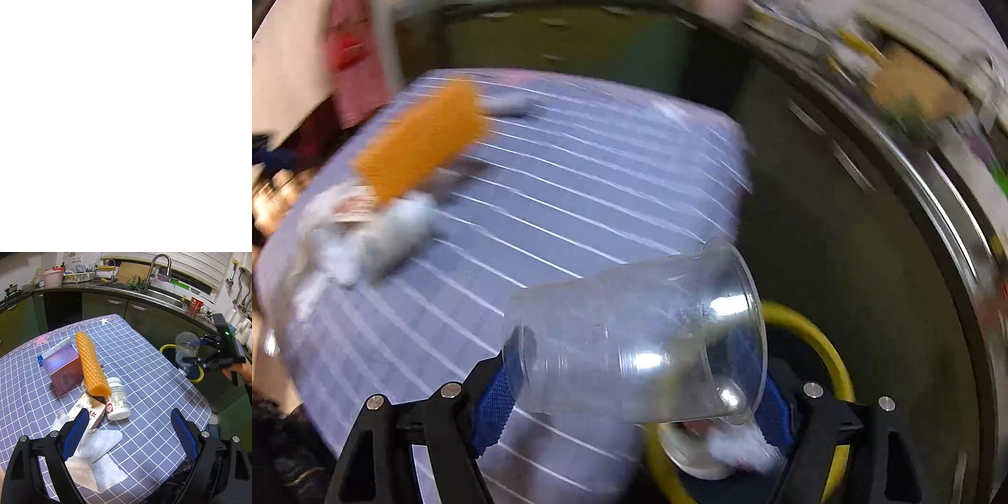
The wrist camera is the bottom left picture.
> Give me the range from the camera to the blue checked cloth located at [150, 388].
roughly 30.7 centimetres
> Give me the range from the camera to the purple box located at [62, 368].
roughly 21.0 centimetres
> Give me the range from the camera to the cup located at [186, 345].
roughly 27.3 centimetres
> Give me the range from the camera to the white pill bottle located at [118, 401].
roughly 21.9 centimetres
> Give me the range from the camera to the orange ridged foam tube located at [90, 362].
roughly 20.2 centimetres
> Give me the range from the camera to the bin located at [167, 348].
roughly 53.5 centimetres
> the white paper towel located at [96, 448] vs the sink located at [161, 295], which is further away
the sink
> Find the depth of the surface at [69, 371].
roughly 23.0 centimetres
